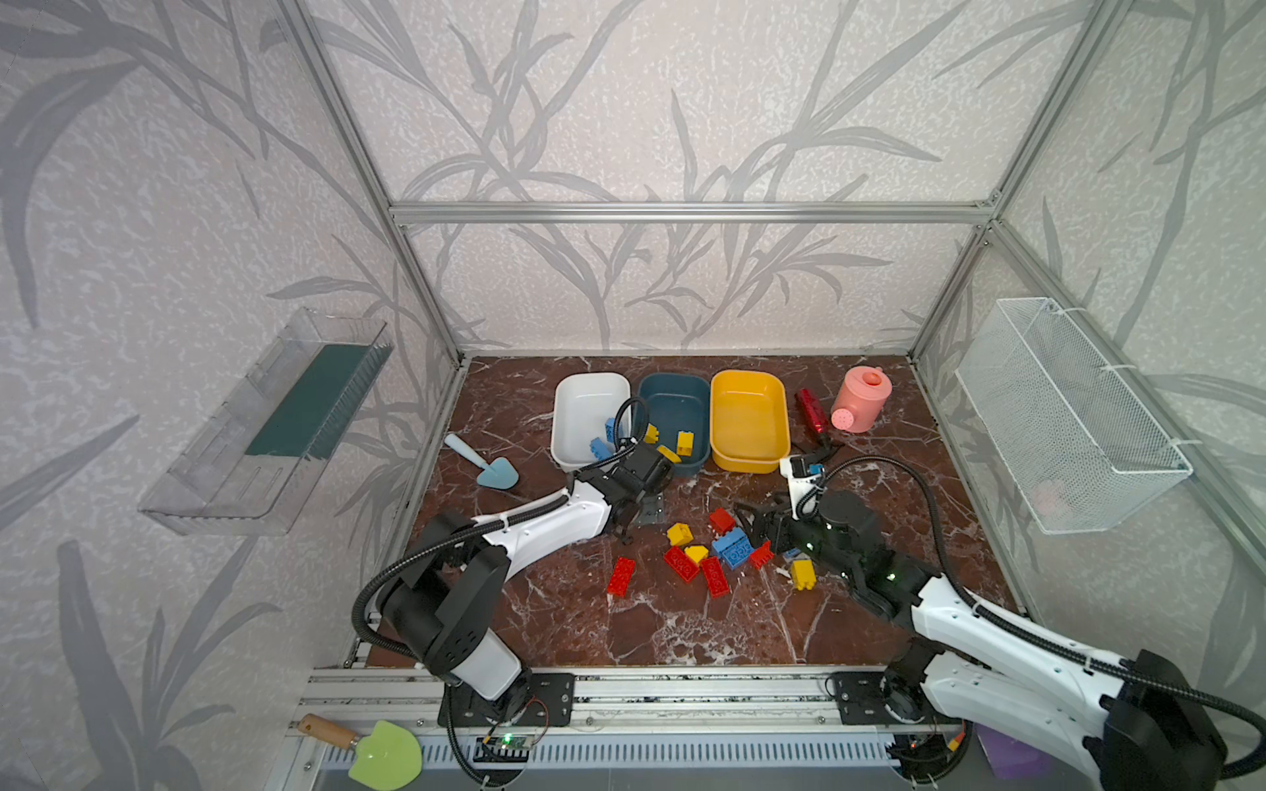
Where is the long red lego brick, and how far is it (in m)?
(623, 575), 0.862 m
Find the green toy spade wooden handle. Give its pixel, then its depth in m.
(388, 757), 0.705 m
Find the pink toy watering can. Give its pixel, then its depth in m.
(864, 390), 1.005 m
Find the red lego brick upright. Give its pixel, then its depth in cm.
(716, 581), 85.2 cm
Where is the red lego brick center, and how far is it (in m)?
(686, 567), 0.875 m
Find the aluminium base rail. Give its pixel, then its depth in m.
(621, 720), 0.740 m
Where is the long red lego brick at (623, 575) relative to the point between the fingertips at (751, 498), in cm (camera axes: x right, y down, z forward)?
-21.7, 14.8, 5.9
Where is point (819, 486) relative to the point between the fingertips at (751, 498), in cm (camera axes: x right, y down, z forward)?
7.8, -4.1, -11.4
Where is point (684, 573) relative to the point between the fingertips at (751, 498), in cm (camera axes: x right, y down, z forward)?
-10.8, 14.4, 5.4
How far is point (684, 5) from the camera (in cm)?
73.3
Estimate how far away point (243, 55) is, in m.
0.66
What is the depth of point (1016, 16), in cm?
74.1
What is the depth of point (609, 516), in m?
0.63
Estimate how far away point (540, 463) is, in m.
1.03
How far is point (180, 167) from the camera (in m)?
0.57
